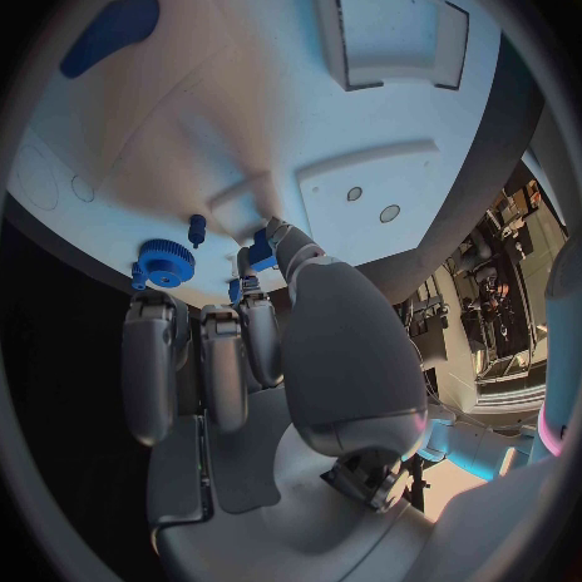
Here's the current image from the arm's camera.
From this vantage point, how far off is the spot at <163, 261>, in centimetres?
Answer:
13.5 cm
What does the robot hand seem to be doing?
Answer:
It seems to be grasping or handling a small blue part at the table.
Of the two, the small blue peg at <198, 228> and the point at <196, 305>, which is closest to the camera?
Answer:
the small blue peg at <198, 228>
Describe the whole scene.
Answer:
A grey robot hand with several fingers reaches toward a pale table, with its thumb and a finger near a small blue part. Other blue parts, including a round one with a ridged edge, lie nearby along with some white fixtures. Cluttered equipment can be seen in the background on the right.
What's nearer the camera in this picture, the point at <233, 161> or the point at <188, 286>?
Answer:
the point at <233, 161>
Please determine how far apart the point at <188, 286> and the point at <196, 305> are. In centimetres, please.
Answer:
7.2 cm
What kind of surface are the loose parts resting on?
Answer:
They are on a smooth, pale white surface that looks like a tabletop.
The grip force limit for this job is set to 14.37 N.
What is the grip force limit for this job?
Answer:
The grip force limit is 14.37 N.
